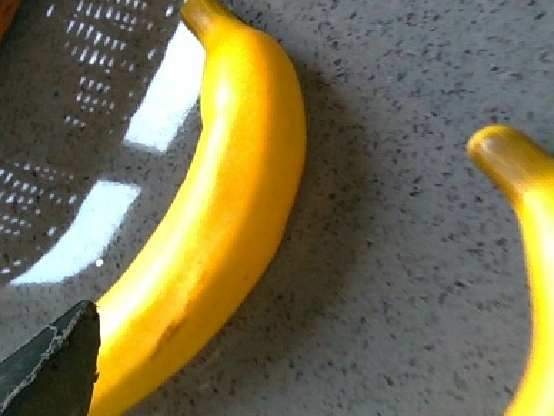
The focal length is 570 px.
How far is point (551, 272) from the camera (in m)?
0.16
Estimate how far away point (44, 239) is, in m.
0.26
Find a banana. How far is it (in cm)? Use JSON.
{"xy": [210, 249], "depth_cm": 18.5}
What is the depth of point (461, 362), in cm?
18.9
